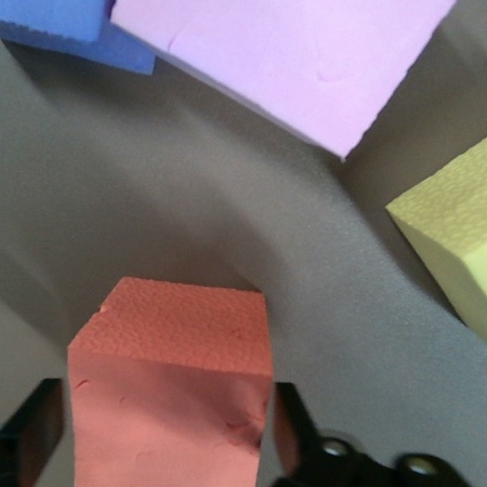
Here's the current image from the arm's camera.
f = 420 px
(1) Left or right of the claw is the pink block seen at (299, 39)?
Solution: Right.
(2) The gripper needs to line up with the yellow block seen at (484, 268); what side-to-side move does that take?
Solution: Right 8.1 cm.
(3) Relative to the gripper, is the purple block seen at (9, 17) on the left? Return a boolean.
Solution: True
